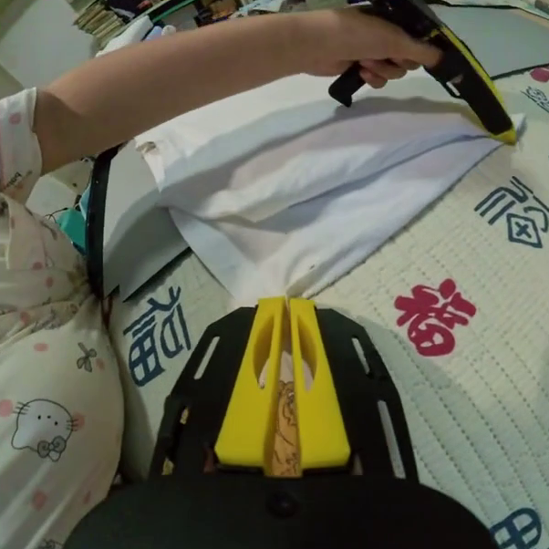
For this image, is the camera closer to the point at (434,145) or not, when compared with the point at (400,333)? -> no
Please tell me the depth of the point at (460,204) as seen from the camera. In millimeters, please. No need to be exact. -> 268 millimetres
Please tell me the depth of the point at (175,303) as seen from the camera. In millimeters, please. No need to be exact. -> 368 millimetres
